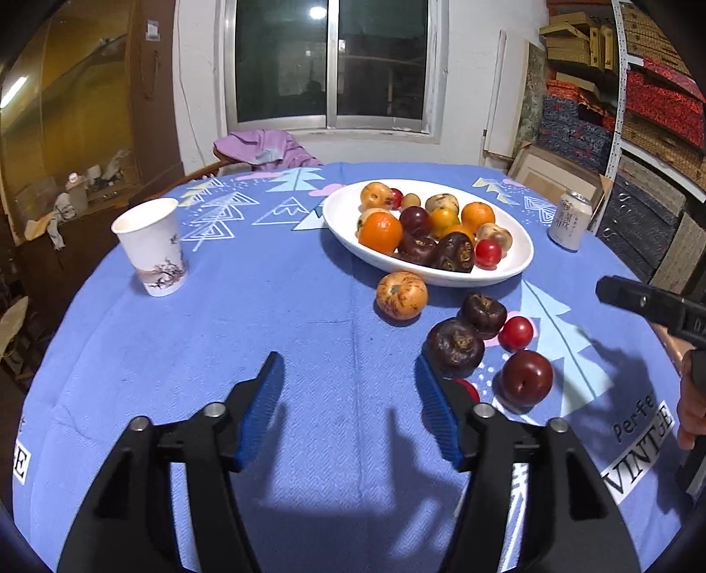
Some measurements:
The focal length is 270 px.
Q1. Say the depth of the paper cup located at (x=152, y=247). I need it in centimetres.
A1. 20 centimetres

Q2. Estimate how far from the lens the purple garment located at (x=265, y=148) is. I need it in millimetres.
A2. 939 millimetres

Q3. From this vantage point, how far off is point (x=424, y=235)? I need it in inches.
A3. 11 inches

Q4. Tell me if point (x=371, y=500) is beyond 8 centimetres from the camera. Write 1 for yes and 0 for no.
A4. 1

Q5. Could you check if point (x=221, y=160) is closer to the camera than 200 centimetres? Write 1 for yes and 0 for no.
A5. 1

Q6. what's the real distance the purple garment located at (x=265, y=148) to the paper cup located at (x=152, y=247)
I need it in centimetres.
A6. 92 centimetres

